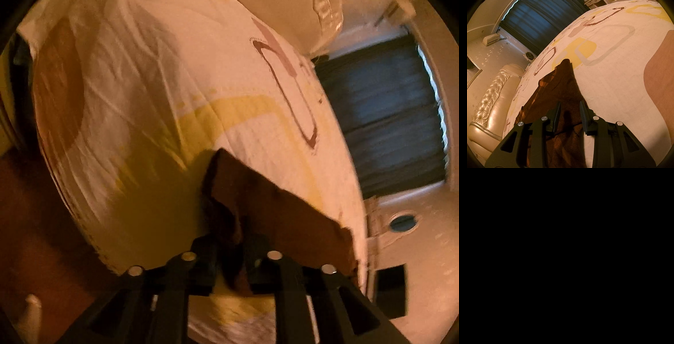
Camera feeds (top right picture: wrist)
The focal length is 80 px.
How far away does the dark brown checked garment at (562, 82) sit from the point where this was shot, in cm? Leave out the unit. 17
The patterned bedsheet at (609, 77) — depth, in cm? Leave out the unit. 11
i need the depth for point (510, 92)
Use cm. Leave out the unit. 102
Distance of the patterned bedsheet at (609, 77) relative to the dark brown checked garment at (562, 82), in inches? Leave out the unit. 4
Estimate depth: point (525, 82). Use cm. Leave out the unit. 71
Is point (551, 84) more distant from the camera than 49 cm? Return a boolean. False
